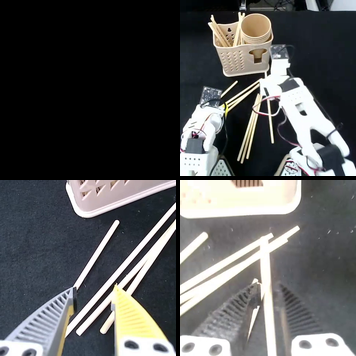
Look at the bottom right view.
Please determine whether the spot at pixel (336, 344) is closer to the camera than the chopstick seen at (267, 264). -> Yes.
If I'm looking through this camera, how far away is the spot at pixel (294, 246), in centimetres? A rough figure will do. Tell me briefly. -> The depth is 17 cm.
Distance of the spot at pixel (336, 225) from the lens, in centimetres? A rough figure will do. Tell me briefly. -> Roughly 16 cm.
